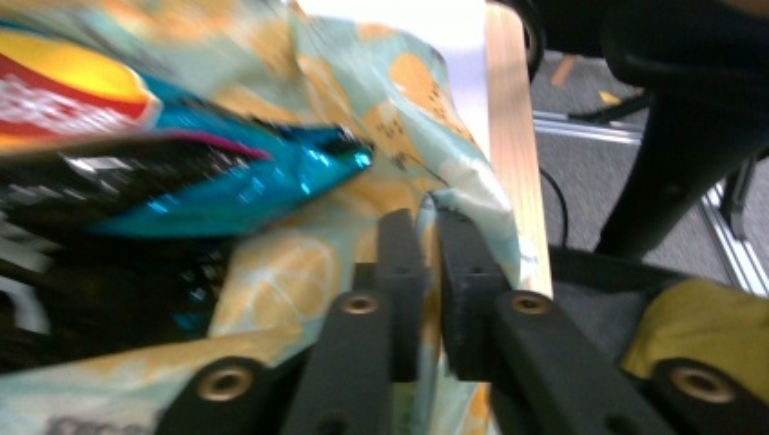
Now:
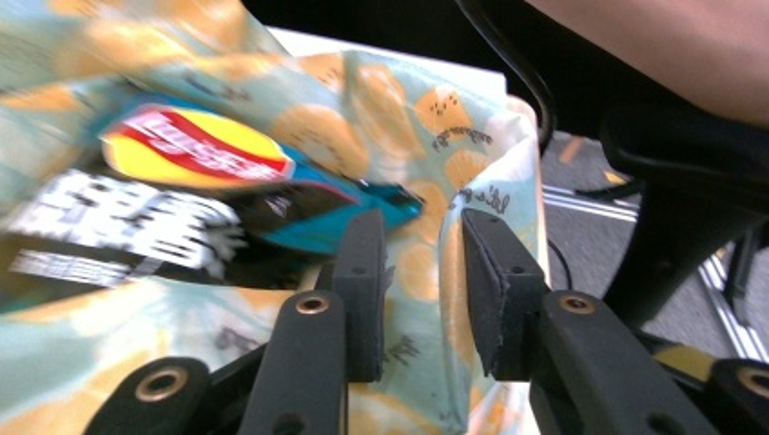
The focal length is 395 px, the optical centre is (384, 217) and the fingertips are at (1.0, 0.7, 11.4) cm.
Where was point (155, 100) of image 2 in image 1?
out of view
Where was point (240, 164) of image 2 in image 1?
[66, 110]
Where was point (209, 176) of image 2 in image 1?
[5, 134]
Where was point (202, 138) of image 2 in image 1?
[6, 72]
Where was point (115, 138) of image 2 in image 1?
out of view
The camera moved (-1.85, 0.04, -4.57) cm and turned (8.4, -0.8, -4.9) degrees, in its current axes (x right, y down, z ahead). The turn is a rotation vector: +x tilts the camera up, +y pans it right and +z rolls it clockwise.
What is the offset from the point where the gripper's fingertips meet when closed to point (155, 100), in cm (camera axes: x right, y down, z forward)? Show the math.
In image 1: out of view, so can't triangulate
Depth ≈ 16.1 cm
Right of the camera ≈ -9.5 cm
Down from the camera ≈ -4.8 cm
From the fingertips = (right, down, depth) - fingertips = (-9.5, -4.8, 16.1) - (1.0, 0.7, 11.4) = (-10.5, -5.5, 4.7) cm
Between the fingers? no
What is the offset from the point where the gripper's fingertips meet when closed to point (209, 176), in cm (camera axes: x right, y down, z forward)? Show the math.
In image 1: (5, 134)
Lens distortion: small
With the camera's turn undone = (5, 134) rotated by (-8.4, 0.8, 4.9) degrees = (30, 163)
Disparity in x = 30 - 209 = -179 px
Pixels from centre = 30 - 384 = -354 px
Depth = (focal length × move right - pixels from centre × move ahead) / disparity = (395 × (-1.85) - (-354) × (-4.57)) / (-179) = (-730.75 - 1617.78) / (-179) = -2348.53 / (-179) = 13.1 cm
Right of the camera = (x - centre x) × depth / focal length = (209 - 384) × 13.1 / 395 = -5.8 cm
Down from the camera = (y - centre y) × depth / focal length = (176 - 217) × 13.1 / 395 = -1.4 cm
From the fingertips = (right, down, depth) - fingertips = (-5.8, -1.4, 13.1) - (1.0, 0.7, 11.4) = (-6.8, -2.1, 1.7) cm
Between the fingers? no
